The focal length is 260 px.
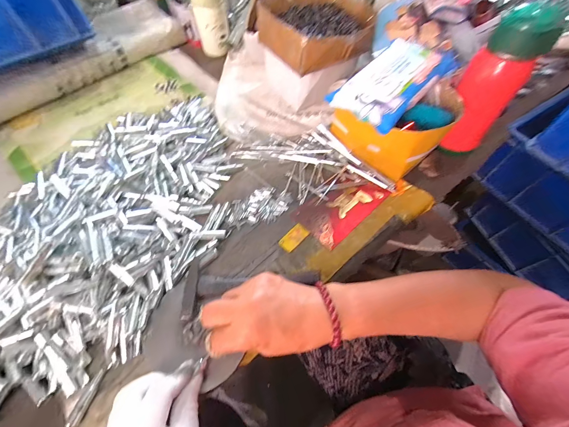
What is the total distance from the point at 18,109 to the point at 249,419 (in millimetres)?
871

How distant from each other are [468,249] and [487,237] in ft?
0.18

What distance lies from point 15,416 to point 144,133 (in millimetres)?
397

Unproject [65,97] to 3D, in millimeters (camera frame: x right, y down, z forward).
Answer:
(-464, -246, 545)

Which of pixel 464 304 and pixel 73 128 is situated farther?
pixel 73 128

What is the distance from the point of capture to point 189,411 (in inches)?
9.99

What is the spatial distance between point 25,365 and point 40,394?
0.121 feet

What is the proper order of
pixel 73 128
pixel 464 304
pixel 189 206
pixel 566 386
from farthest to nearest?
pixel 73 128, pixel 189 206, pixel 464 304, pixel 566 386

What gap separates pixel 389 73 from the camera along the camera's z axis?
372mm

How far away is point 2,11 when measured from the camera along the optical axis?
41.7cm

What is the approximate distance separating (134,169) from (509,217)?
0.78 meters

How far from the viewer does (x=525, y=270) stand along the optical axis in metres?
0.60

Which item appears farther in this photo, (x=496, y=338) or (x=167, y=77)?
(x=167, y=77)

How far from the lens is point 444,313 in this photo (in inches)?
11.32

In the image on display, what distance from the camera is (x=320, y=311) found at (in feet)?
0.86

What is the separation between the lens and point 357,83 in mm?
378

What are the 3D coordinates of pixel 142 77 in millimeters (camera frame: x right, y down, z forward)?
(-318, -305, 578)

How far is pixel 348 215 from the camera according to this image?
40.3 cm

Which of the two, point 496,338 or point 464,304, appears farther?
point 464,304

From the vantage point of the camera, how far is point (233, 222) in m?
0.40

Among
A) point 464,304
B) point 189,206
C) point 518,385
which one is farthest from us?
point 189,206

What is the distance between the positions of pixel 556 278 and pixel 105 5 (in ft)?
4.24

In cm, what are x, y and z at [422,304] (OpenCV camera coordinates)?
(15.6, 10.3, 29.2)
